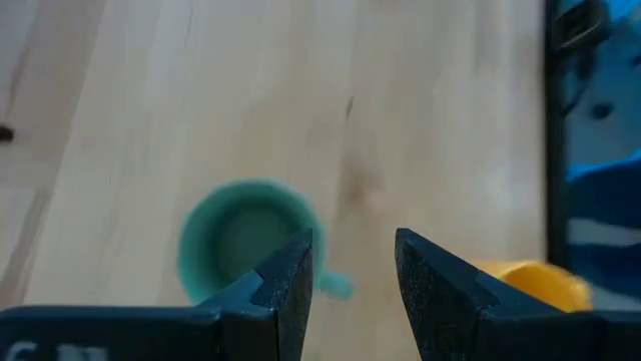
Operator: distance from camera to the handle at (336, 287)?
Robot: 300 millimeters
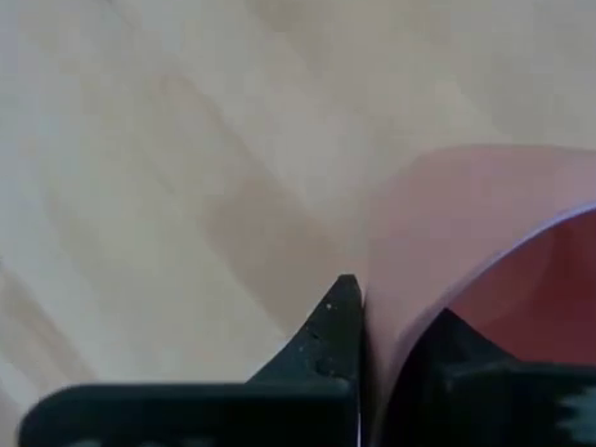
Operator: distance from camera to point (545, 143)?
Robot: 183 millimeters
